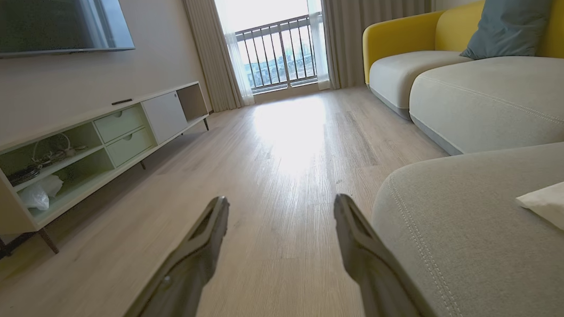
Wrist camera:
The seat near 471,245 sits 0.3 m from the camera.
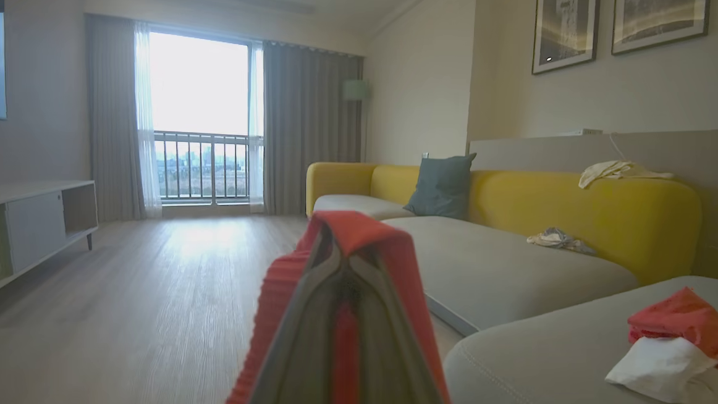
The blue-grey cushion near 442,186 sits 1.9 m from the camera.
